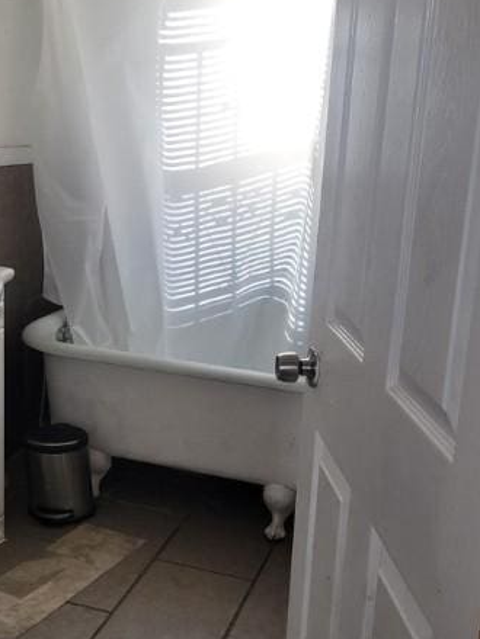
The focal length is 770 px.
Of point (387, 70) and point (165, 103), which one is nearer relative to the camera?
point (387, 70)

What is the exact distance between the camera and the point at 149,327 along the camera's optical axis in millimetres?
2793

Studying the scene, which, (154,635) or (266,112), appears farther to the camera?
(266,112)

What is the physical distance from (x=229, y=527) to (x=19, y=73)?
73.1 inches

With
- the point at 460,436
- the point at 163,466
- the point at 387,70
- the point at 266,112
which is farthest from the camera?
the point at 163,466

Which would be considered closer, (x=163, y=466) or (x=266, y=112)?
(x=266, y=112)

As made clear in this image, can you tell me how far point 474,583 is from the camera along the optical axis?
717mm

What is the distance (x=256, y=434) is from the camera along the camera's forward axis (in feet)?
8.36

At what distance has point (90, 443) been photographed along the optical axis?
8.98 ft

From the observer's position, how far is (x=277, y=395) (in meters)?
2.48

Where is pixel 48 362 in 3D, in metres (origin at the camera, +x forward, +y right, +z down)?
(2.72, -0.69, 0.15)

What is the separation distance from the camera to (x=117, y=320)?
9.22 ft

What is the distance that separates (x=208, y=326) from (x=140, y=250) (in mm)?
362

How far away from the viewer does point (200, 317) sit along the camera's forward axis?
2744mm

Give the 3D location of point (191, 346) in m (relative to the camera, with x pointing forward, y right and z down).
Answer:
(2.78, -0.18, 0.10)

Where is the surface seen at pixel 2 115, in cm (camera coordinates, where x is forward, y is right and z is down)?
(280, -88, -75)

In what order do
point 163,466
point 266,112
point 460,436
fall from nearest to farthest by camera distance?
point 460,436, point 266,112, point 163,466

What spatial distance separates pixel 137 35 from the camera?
101 inches

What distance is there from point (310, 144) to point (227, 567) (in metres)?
1.38

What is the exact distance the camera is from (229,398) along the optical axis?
2.53 m

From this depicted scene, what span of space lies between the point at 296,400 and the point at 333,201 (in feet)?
4.18

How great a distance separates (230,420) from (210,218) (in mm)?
685

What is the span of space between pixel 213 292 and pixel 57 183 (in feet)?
2.23
